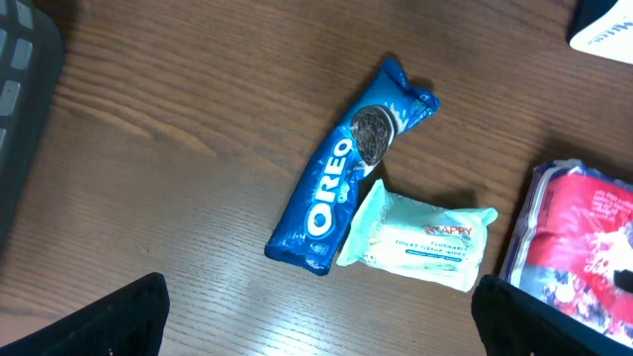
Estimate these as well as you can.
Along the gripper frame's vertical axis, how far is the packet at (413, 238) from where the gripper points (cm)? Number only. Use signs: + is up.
-8.6
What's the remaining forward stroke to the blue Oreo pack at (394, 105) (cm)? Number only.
19.1
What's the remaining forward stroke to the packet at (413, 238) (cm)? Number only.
14.2
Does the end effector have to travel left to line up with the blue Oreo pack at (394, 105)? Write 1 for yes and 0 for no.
0
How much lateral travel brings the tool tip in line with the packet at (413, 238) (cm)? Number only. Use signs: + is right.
+7.7
